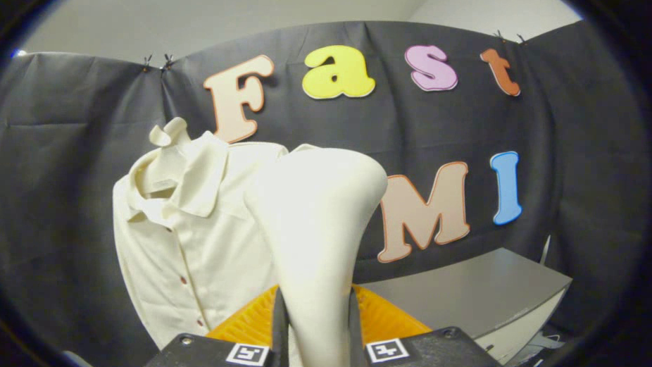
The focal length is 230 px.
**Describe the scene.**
A gripper holds a smooth, pale object in front of a cream garment with a collar. Behind them, a dark curtain is decorated with large colourful letters, and a grey box-like surface sits to the right.

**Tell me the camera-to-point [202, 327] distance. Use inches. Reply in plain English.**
It's about 11.2 inches away.

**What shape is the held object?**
It is rounded and wide at the top and narrows towards the gripper.

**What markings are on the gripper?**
The gripper has square black-and-white markers on it.

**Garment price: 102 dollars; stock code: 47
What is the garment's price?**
The garment's price is 102 dollars.

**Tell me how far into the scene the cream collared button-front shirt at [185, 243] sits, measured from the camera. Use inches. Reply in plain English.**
Its depth is about 11.6 inches.

